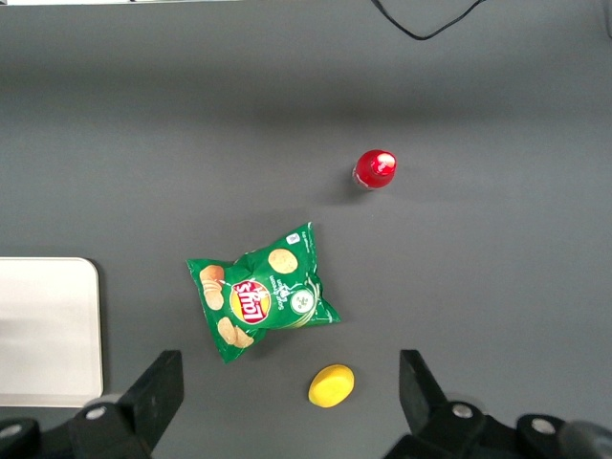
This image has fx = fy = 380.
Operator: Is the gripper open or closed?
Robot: The gripper looks open, with its two dark fingers spread well apart.
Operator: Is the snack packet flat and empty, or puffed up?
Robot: The snack packet is puffed up and looks sealed.
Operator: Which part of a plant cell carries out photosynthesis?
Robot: The chloroplast
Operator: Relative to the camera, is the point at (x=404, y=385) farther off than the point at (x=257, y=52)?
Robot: Nope
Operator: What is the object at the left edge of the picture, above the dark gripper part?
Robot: It is a white, rounded-corner rectangular item that looks like a tray.
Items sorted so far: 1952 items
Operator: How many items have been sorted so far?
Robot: 1952 items have been sorted so far.
